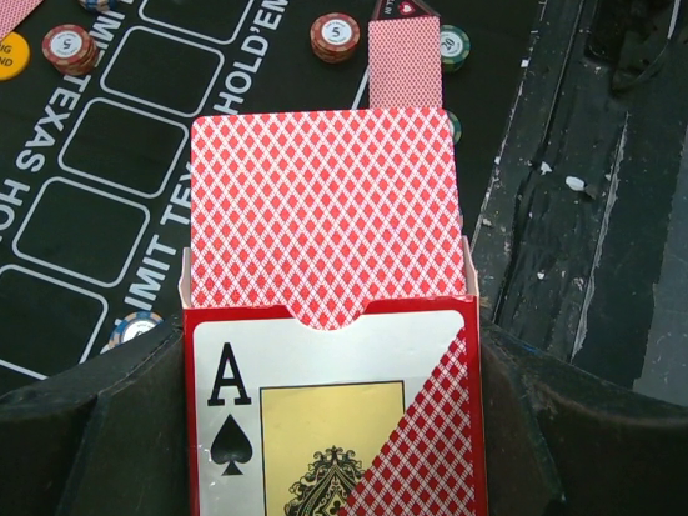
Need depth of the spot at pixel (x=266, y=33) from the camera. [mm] It's roughly 442 millimeters from the lens.
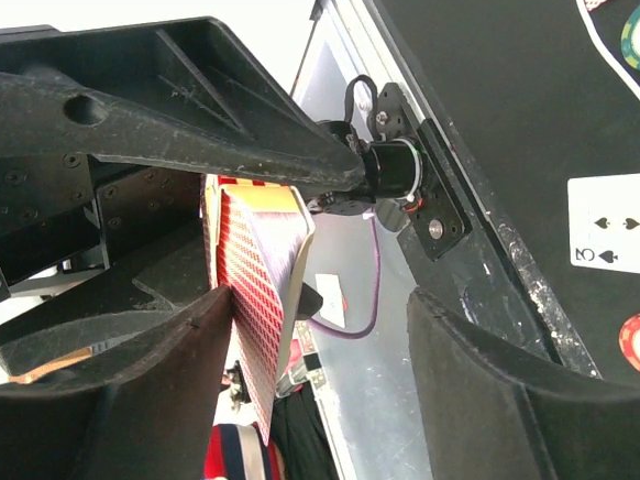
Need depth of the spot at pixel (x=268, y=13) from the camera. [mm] It's roughly 608 millimeters from the lens.
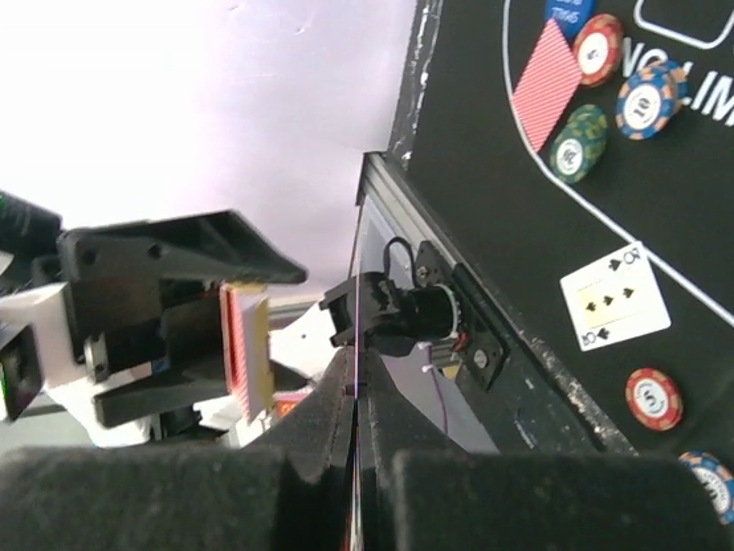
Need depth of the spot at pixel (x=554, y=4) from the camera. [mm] It's roughly 412 millimeters from the lens.
